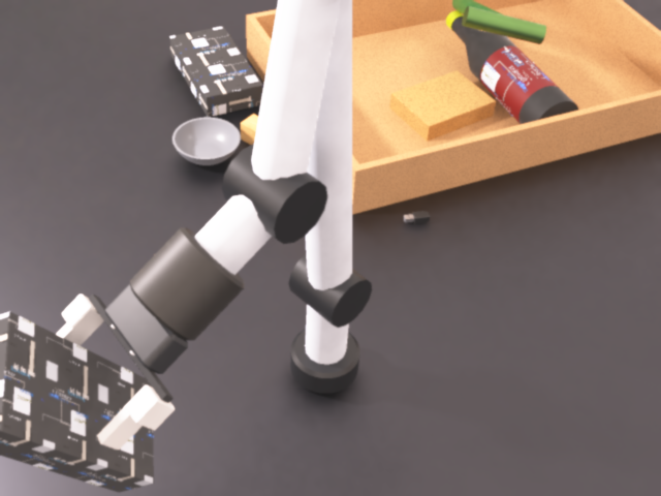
The depth at the bowl @ <206, 141> is 1.32 m.
The depth of the box @ <216, 71> is 1.39 m.
The camera sees the plug @ <417, 217> at a depth of 1.21 m.
